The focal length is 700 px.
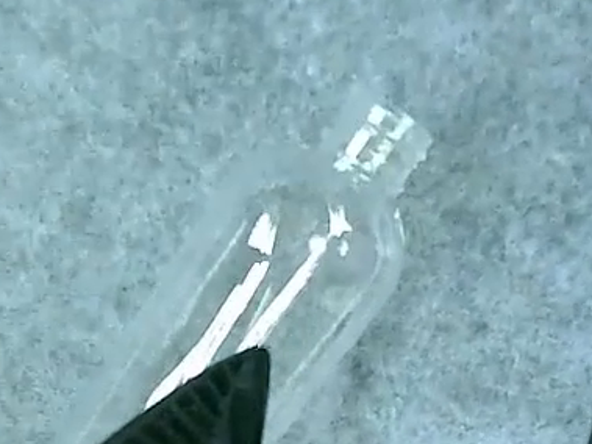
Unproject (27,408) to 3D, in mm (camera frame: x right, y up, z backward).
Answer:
(-71, -49, -189)

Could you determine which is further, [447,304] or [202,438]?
[447,304]

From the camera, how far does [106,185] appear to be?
16.7 cm

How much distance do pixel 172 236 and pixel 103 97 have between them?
0.035m

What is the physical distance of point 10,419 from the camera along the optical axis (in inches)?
7.52

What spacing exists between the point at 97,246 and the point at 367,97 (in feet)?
0.242

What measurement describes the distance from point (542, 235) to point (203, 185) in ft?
0.258

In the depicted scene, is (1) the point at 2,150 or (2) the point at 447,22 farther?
(1) the point at 2,150

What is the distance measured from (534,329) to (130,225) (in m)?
0.100

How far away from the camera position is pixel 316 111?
156 millimetres

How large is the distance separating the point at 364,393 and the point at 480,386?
1.13 inches

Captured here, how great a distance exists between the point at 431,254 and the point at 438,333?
0.021m

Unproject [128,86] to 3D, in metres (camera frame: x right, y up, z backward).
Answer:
(-0.037, 0.030, -0.159)

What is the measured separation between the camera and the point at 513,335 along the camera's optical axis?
0.167 metres

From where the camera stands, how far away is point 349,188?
0.526 feet

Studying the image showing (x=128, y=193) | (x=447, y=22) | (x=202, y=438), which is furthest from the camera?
(x=128, y=193)

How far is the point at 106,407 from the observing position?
18.6 cm

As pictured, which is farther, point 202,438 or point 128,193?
point 128,193

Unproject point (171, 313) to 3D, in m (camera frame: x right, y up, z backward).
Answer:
(-0.031, -0.023, -0.175)

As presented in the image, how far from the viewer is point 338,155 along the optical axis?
0.158 metres

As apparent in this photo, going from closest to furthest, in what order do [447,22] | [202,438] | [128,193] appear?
[202,438]
[447,22]
[128,193]

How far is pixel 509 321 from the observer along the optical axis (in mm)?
166

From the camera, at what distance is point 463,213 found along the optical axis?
0.522 ft
